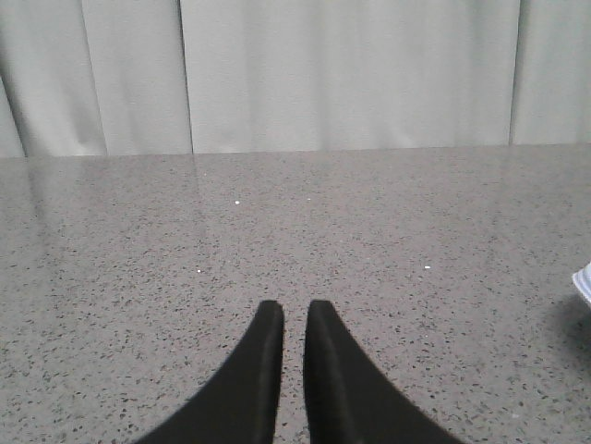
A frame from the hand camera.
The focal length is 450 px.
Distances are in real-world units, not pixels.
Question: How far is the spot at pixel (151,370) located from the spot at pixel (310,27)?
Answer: 0.465 metres.

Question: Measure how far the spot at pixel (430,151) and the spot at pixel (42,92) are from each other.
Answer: 0.522 metres.

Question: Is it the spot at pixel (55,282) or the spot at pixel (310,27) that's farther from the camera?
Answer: The spot at pixel (310,27).

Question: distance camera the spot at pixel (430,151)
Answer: 0.604 metres.

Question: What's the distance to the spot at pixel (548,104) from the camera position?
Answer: 0.604 metres.

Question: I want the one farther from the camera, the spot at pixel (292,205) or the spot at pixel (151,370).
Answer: The spot at pixel (292,205).

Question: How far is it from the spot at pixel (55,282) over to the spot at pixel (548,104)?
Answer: 0.603 metres.

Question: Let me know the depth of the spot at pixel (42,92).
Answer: 0.613 metres.

